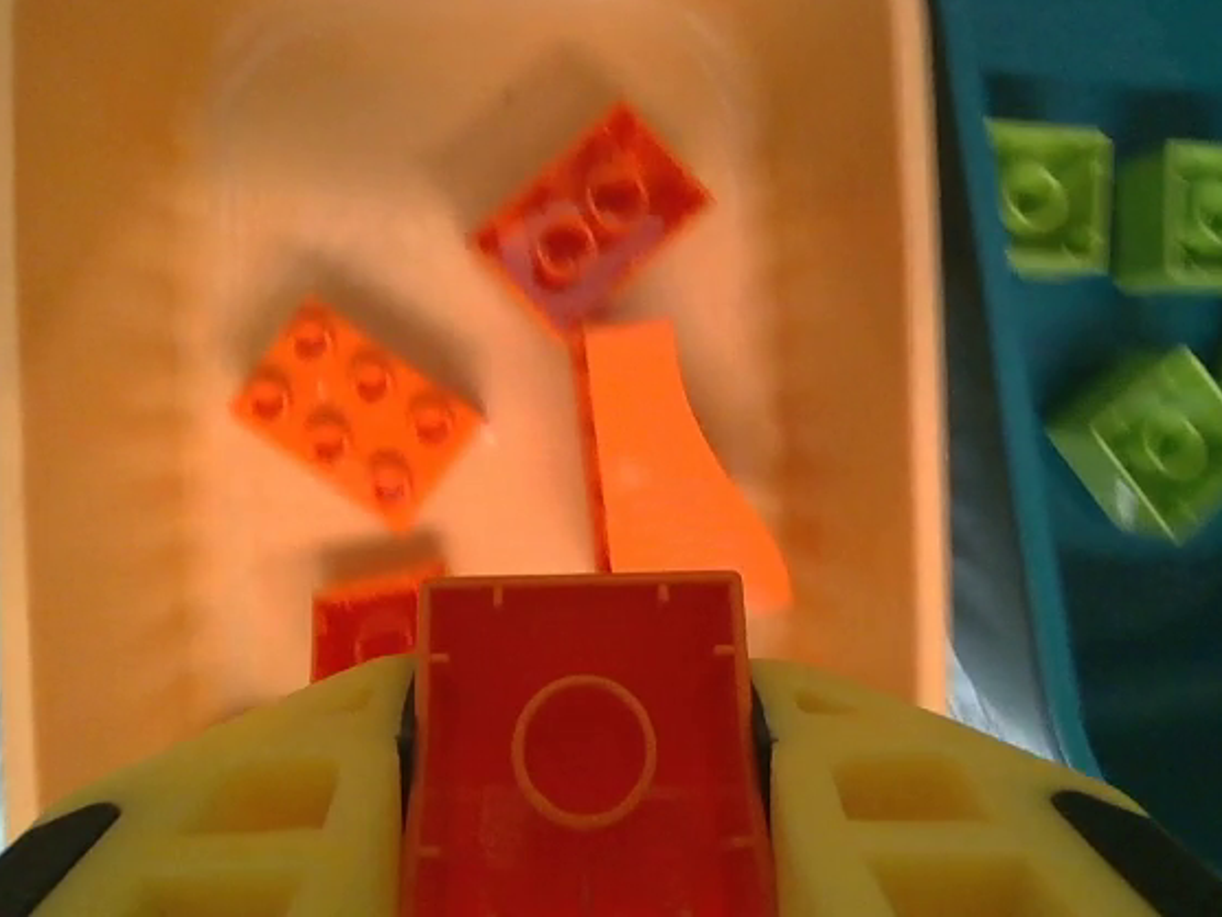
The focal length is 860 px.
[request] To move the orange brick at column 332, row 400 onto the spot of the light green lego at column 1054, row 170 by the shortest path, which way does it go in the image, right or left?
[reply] Right.
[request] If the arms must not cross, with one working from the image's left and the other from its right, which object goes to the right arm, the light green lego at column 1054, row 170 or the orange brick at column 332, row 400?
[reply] The light green lego.
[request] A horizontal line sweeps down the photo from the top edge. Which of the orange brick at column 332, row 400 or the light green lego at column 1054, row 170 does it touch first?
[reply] The light green lego.
